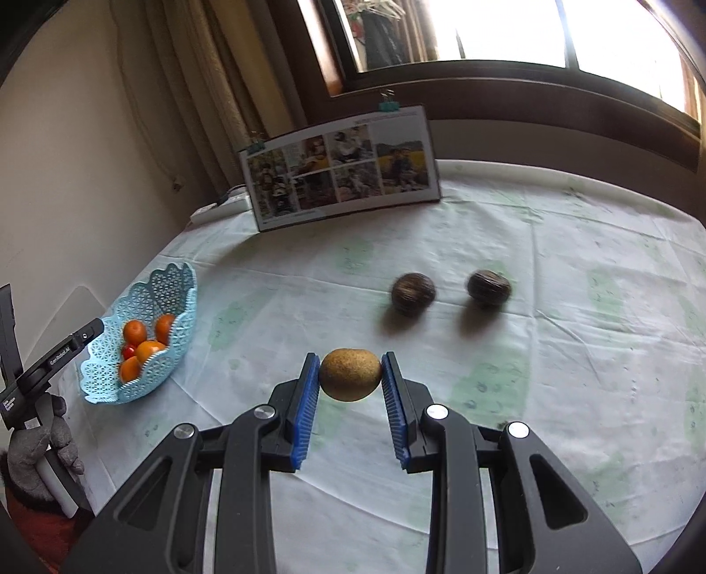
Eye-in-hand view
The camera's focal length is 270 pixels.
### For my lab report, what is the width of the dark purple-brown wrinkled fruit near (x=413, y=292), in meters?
Approximately 0.038 meters.

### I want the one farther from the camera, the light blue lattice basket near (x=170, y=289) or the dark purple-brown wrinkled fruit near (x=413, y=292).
The light blue lattice basket is further away.

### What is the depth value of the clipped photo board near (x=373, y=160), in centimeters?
Approximately 34.7 centimeters.

